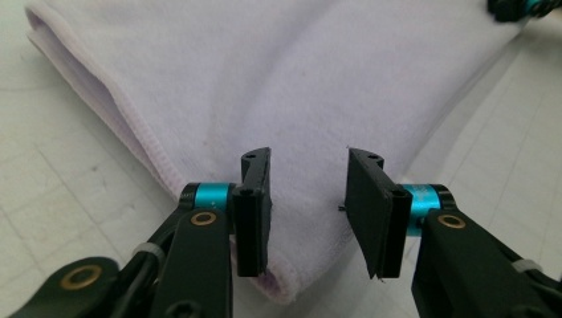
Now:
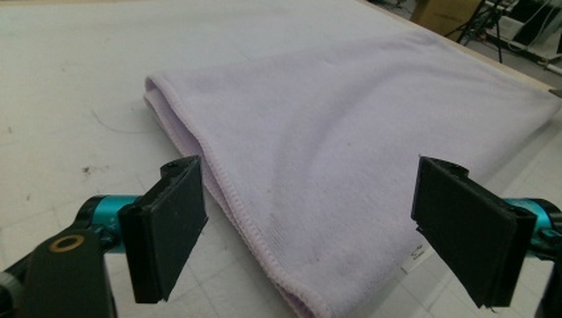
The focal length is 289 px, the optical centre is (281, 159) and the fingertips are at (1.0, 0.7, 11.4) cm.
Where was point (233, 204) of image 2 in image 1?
[160, 163]
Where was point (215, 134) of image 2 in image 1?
[131, 77]
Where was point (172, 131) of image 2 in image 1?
[75, 81]
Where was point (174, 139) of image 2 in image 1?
[79, 91]
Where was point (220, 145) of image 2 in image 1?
[138, 90]
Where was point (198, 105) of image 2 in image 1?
[105, 41]
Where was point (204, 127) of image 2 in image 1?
[115, 69]
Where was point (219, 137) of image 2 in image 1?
[136, 80]
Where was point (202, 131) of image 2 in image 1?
[110, 74]
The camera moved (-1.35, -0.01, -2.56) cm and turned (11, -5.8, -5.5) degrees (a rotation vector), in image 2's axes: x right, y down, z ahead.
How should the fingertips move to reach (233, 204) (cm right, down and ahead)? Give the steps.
Match in image 1: (160, 163)
Lens distortion: small
Without the rotation = (160, 163) rotated by (-11, 5.8, 5.5) degrees = (189, 208)
Parallax in x = 189 - 233 = -44 px
Pixels from centre = 189 - 281 = -92 px
Depth = (focal length * move right - pixels from centre * move ahead) / parallax = (289 * (-1.35) - (-92) * (-2.56)) / (-44) = (-390.15 - 235.52) / (-44) = -625.67 / (-44) = 14.2 cm
Right of the camera = (x - centre x) * depth / focal length = (233 - 281) * 14.2 / 289 = -2.4 cm
Down from the camera = (y - centre y) * depth / focal length = (204 - 159) * 14.2 / 289 = 2.2 cm
From the fingertips = (right, down, depth) - fingertips = (-2.4, 2.2, 14.2) - (1.0, 0.7, 11.4) = (-3.4, 1.5, 2.8) cm
Is that point where the fingertips would close? no
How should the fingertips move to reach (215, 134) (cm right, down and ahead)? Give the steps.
Match in image 1: (131, 77)
Lens distortion: small
Without the rotation = (131, 77) rotated by (-11, 5.8, 5.5) degrees = (176, 125)
Parallax in x = 176 - 215 = -39 px
Pixels from centre = 176 - 281 = -105 px
Depth = (focal length * move right - pixels from centre * move ahead) / parallax = (289 * (-1.35) - (-105) * (-2.56)) / (-39) = (-390.15 - 268.8) / (-39) = -658.95 / (-39) = 16.9 cm
Right of the camera = (x - centre x) * depth / focal length = (215 - 281) * 16.9 / 289 = -3.9 cm
Down from the camera = (y - centre y) * depth / focal length = (134 - 159) * 16.9 / 289 = -1.5 cm
From the fingertips = (right, down, depth) - fingertips = (-3.9, -1.5, 16.9) - (1.0, 0.7, 11.4) = (-4.9, -2.2, 5.5) cm
Is that point where the fingertips would close? no
